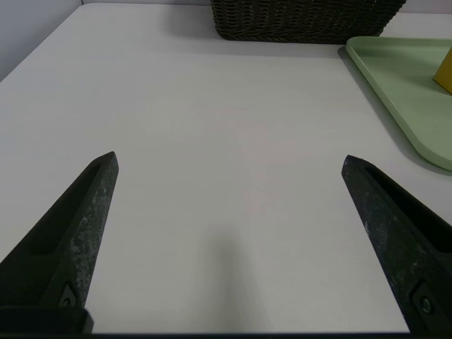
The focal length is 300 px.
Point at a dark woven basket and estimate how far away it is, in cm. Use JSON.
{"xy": [311, 21], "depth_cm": 40.9}
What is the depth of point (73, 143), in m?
0.269
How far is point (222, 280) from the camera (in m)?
0.182
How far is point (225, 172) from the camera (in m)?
0.247
